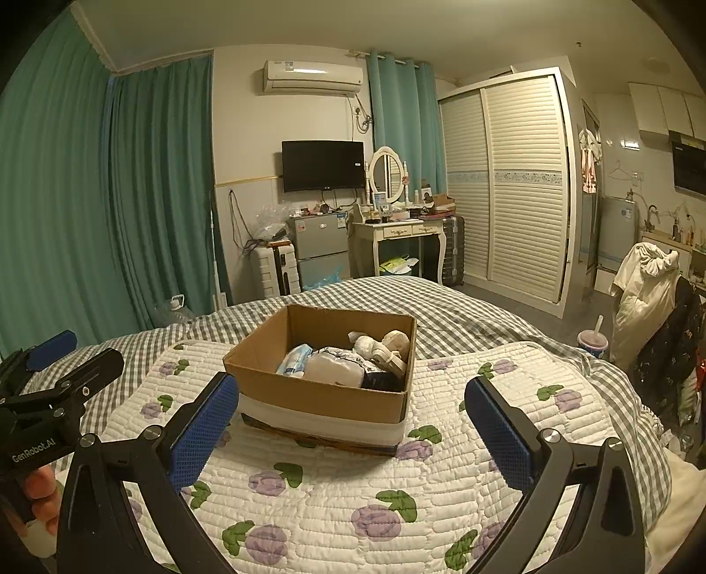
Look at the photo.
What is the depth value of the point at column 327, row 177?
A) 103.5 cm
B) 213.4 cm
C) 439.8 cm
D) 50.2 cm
B
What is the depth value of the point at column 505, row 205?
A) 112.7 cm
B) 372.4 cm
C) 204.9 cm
C
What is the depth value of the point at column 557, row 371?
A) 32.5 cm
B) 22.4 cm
A
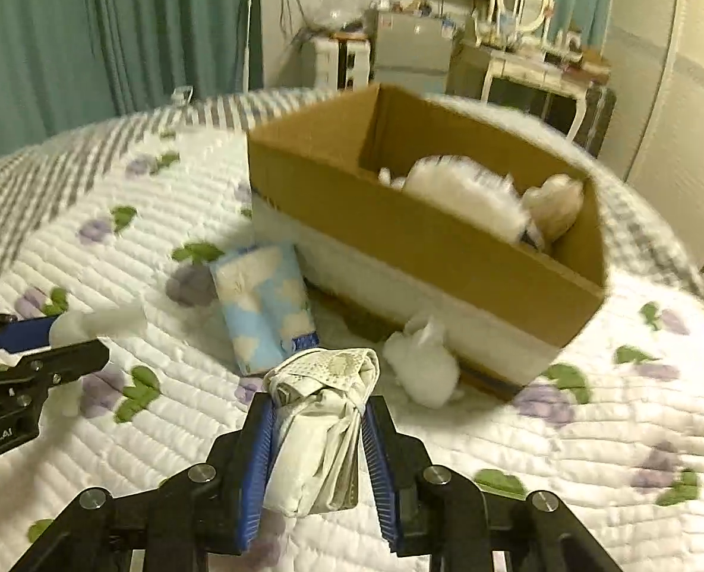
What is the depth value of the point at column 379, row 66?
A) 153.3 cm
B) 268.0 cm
A
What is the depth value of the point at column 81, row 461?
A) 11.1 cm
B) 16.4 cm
B
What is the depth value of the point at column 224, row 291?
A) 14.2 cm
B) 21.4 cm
B
